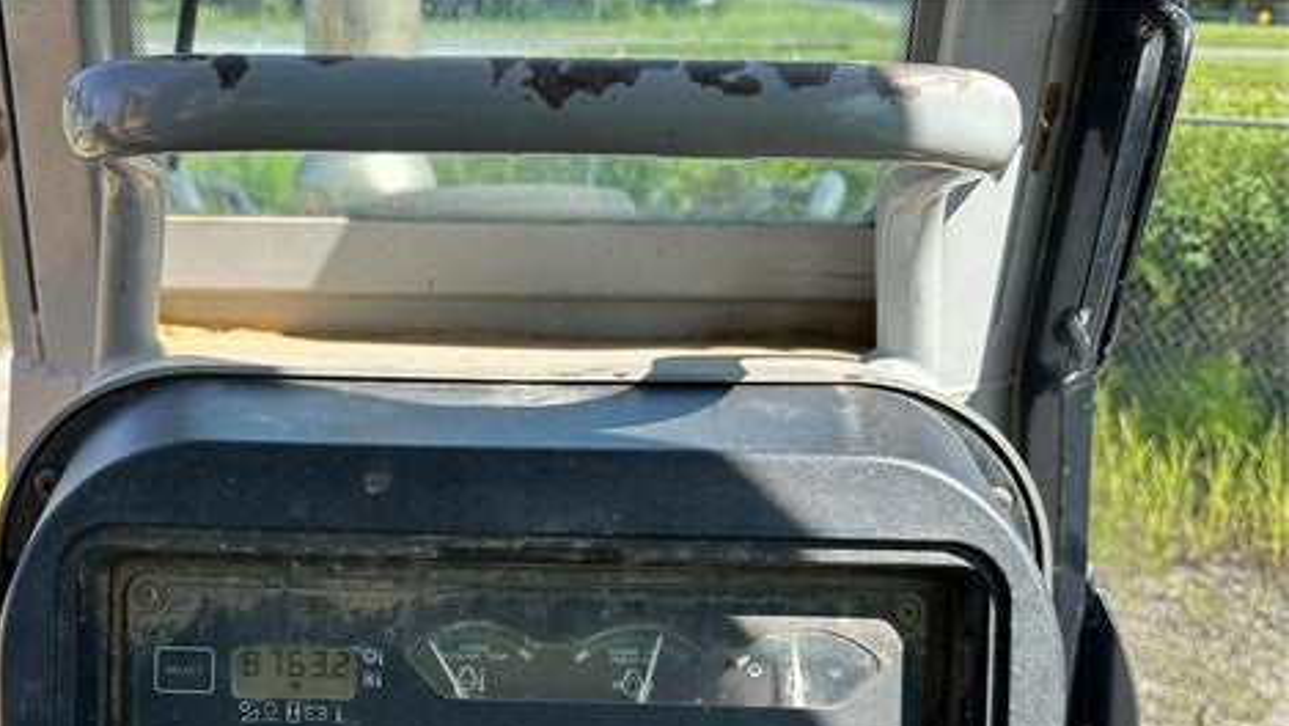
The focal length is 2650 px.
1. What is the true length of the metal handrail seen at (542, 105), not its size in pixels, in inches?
roughly 14.8in
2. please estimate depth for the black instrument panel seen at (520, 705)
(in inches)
roughly 43.0in
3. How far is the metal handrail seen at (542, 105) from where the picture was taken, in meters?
roughly 1.040m
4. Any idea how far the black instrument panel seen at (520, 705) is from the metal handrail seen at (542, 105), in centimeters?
roughly 24.2cm
